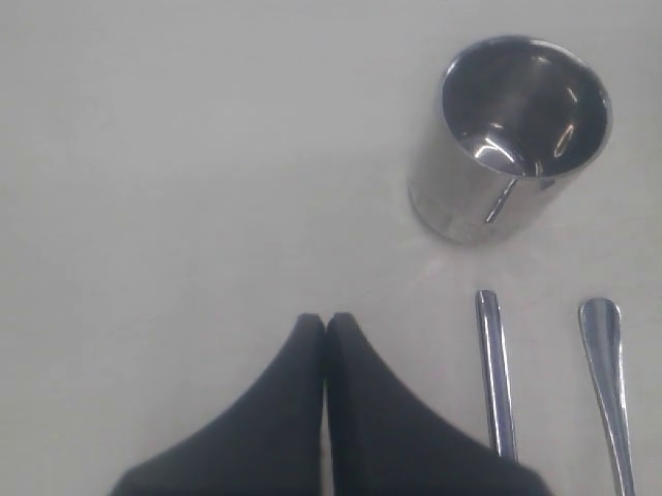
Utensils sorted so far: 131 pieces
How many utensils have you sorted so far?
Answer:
131 pieces
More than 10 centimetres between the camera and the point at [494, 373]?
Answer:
yes
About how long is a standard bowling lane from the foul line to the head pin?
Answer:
It is about 18.3 metres, or 60 feet, long.
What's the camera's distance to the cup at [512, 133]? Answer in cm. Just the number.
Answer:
27.3
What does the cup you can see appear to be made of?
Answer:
It looks like shiny metal, perhaps stainless steel.
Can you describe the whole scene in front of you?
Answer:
I'm looking down at a plain, pale surface with a shiny, empty-looking metal cup near the upper right. Below the cup are two slim metal utensil handles, running out of view at the bottom. The dark fingers of my gripper reach in from the bottom edge.
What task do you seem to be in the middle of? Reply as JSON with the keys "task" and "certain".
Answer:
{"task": "handling or arranging a metal cup and utensils on a pale surface", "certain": false}
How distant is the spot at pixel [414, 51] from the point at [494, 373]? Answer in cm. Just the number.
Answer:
20.4
